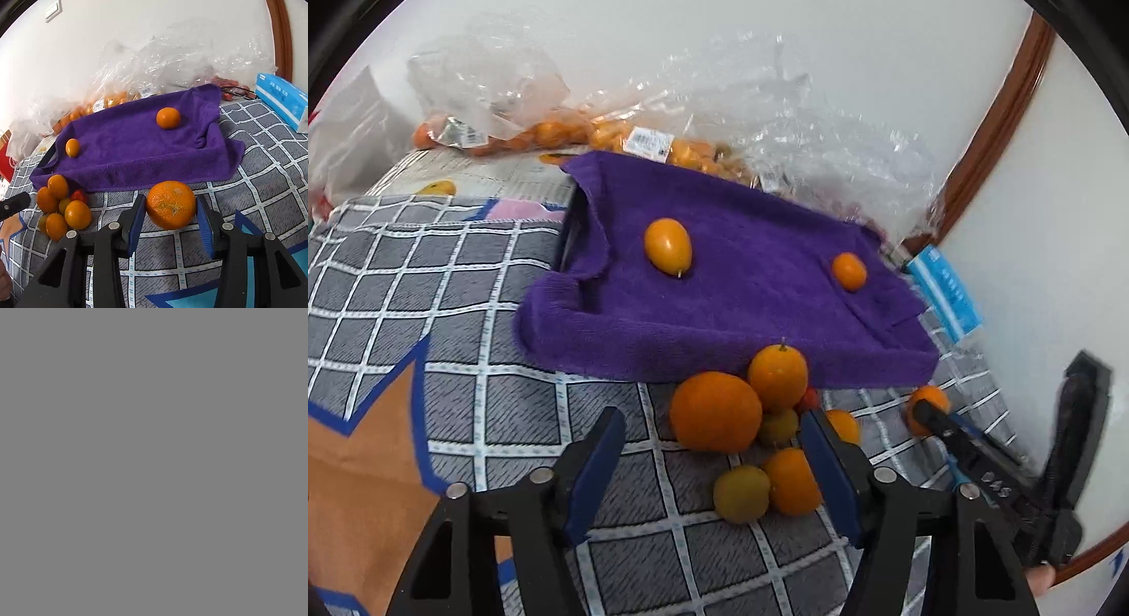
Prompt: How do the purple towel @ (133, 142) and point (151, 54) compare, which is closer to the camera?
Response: the purple towel @ (133, 142)

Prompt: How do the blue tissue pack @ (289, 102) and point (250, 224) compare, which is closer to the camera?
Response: point (250, 224)

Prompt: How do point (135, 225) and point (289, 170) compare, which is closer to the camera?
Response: point (135, 225)

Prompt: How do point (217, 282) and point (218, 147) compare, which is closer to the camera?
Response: point (217, 282)

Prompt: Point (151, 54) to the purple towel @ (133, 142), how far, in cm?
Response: about 25.1cm

